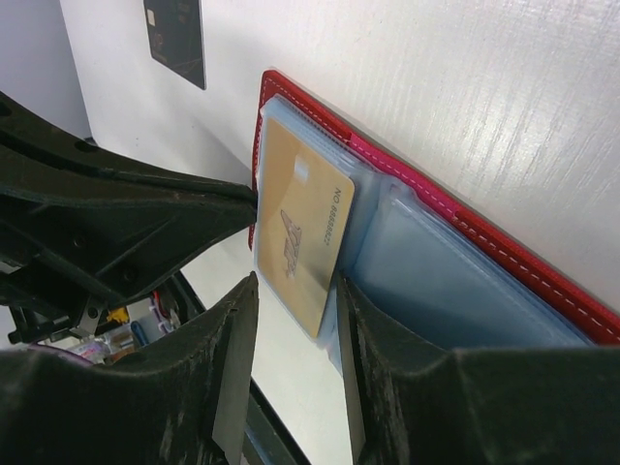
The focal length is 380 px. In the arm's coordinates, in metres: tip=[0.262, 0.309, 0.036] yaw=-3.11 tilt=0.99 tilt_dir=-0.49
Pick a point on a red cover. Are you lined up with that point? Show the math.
Red cover: pixel (584, 310)
Going straight down, the gripper lands at: (316, 277)
Offset right in the picture ≈ 0.086 m
Offset up in the picture ≈ 0.029 m (measured in the arm's xy plane; from this camera angle, the point appears below the landing spot)
Picture right, in the arm's axes = (cos(yaw), sin(yaw)) = (cos(-3.11), sin(-3.11)) = (-1.000, -0.032)
Picture up, in the arm's axes = (-sin(yaw), cos(yaw)) = (0.032, -1.000)
Move = offset right × picture right + offset up × picture up = 0.086 × (-1.000, -0.032) + 0.029 × (0.032, -1.000) = (-0.085, -0.032) m
Target = tip + move = (0.262, 0.309) + (-0.085, -0.032) = (0.177, 0.277) m
Distance to move = √((-0.085)² + (-0.032)²) = 0.091 m
Lined up (within 0.02 m)? 0.091 ≥ 0.02, so no
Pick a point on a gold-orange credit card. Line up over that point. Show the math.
Gold-orange credit card: pixel (304, 193)
Going straight down, the gripper lands at: (316, 277)
Offset right in the picture ≈ -0.007 m
Offset up in the picture ≈ 0.034 m
Picture right, in the arm's axes = (cos(yaw), sin(yaw)) = (cos(-3.11), sin(-3.11)) = (-1.000, -0.032)
Picture up, in the arm's axes = (-sin(yaw), cos(yaw)) = (0.032, -1.000)
Move = offset right × picture right + offset up × picture up = -0.007 × (-1.000, -0.032) + 0.034 × (0.032, -1.000) = (0.008, -0.034) m
Target = tip + move = (0.262, 0.309) + (0.008, -0.034) = (0.270, 0.275) m
Distance to move = √(0.008² + (-0.034)²) = 0.035 m
Already lined up (within 0.02 m)? 0.035 ≥ 0.02, so no
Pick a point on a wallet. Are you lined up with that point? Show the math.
Wallet: pixel (433, 265)
Going straight down, the gripper lands at: (316, 277)
Offset right in the picture ≈ 0.050 m
Offset up in the picture ≈ 0.027 m
Picture right, in the arm's axes = (cos(yaw), sin(yaw)) = (cos(-3.11), sin(-3.11)) = (-1.000, -0.032)
Picture up, in the arm's axes = (-sin(yaw), cos(yaw)) = (0.032, -1.000)
Move = offset right × picture right + offset up × picture up = 0.050 × (-1.000, -0.032) + 0.027 × (0.032, -1.000) = (-0.049, -0.029) m
Target = tip + move = (0.262, 0.309) + (-0.049, -0.029) = (0.213, 0.280) m
Distance to move = √((-0.049)² + (-0.029)²) = 0.057 m
Lined up (within 0.02 m)? 0.057 ≥ 0.02, so no
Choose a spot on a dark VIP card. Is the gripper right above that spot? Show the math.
Dark VIP card: pixel (172, 19)
Going straight down, the gripper lands at: (316, 277)
Offset right in the picture ≈ -0.142 m
Offset up in the picture ≈ 0.102 m
Picture right, in the arm's axes = (cos(yaw), sin(yaw)) = (cos(-3.11), sin(-3.11)) = (-1.000, -0.032)
Picture up, in the arm's axes = (-sin(yaw), cos(yaw)) = (0.032, -1.000)
Move = offset right × picture right + offset up × picture up = -0.142 × (-1.000, -0.032) + 0.102 × (0.032, -1.000) = (0.145, -0.097) m
Target = tip + move = (0.262, 0.309) + (0.145, -0.097) = (0.407, 0.212) m
Distance to move = √(0.145² + (-0.097)²) = 0.174 m
Lined up (within 0.02 m)? 0.174 ≥ 0.02, so no
